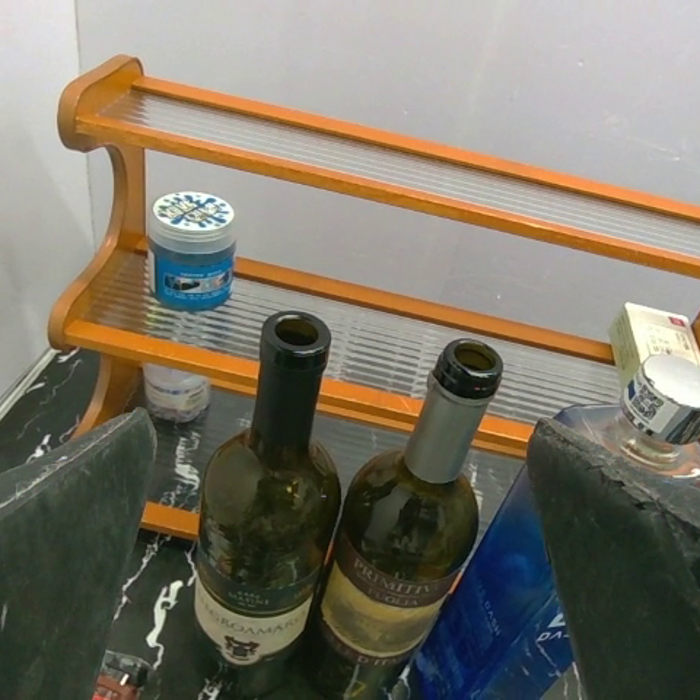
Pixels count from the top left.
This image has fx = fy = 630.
<question>Suppose the blue bottle seen at (496,649) gets carried past the dark bottle seen at (269,489) to its far side. Would it go right or left across the image?</question>
<answer>Left.</answer>
<question>Does the dark bottle seen at (269,489) sit sideways between the blue bottle seen at (496,649) and the image's left edge?</question>
<answer>Yes.</answer>
